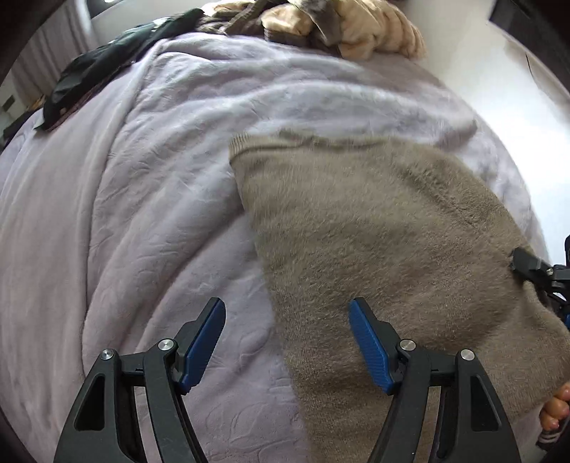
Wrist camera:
Operator: The spot at pixel [245, 237] closer than the spot at pixel [306, 53]? Yes or no?
Robot: yes
Operator: Please report how much more distance separates the camera from the spot at pixel [194, 139] than from the spot at pixel [392, 239]. Give it in mm.
Robot: 51 millimetres
Operator: If I drew a straight line from the spot at pixel [273, 417] to the spot at pixel [392, 239], how long would it be in mm?
Robot: 167 millimetres
